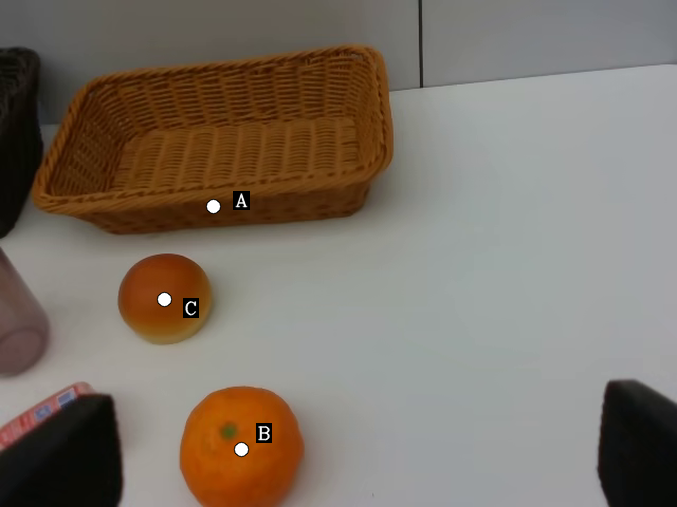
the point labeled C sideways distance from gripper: 0.125 m left.
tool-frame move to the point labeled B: 0.057 m left, 0.160 m down, 0.189 m forward.
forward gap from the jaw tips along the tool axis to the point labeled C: 0.305 m.
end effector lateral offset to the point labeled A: 0.104 m left.
